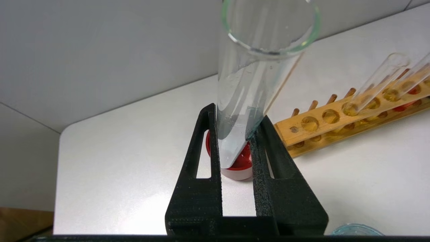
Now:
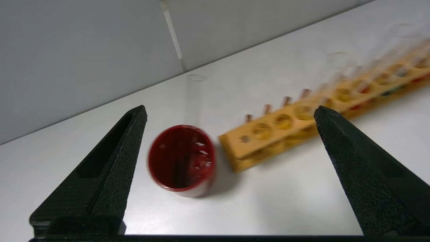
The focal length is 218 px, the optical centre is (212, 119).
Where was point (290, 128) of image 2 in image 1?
[336, 123]
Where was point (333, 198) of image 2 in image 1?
[372, 193]
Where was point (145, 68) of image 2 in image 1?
[198, 64]
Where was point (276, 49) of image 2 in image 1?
[320, 50]
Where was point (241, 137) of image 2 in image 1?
[291, 128]
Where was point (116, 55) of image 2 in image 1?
[177, 52]
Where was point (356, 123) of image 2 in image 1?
[399, 124]
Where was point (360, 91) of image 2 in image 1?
[409, 92]
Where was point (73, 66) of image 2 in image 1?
[141, 60]
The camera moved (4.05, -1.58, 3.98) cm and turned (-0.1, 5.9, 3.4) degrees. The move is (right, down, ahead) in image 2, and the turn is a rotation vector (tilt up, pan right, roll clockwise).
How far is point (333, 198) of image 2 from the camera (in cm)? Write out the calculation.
Match in image 1: (372, 193)
Lens distortion: small
With the camera's turn undone = (372, 193) rotated by (0.1, -5.9, -3.4) degrees = (343, 179)
Disparity in y = 179 − 198 = -19 px
Pixels from centre = 179 − 119 = 60 px
Depth = (focal length × move down − pixels from centre × move ahead) ÷ disparity = (218 × (-1.58) − 60 × 3.98) ÷ (-19) = (-344.44 − 238.8) ÷ (-19) = -583.24 ÷ (-19) = 30.7 cm
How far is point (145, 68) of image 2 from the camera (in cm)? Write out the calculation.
Match in image 1: (198, 64)
Lens distortion: small
With the camera's turn undone = (198, 64) rotated by (0.1, -5.9, -3.4) degrees = (172, 64)
Disparity in x = 172 − 145 = 27 px
Pixels from centre = 172 − 212 = -40 px
Depth = (focal length × move right − pixels from centre × move ahead) ÷ disparity = (218 × 4.05 − (-40) × 3.98) ÷ 27 = (882.9 − (-159.2)) ÷ 27 = 1042.1 ÷ 27 = 38.6 cm
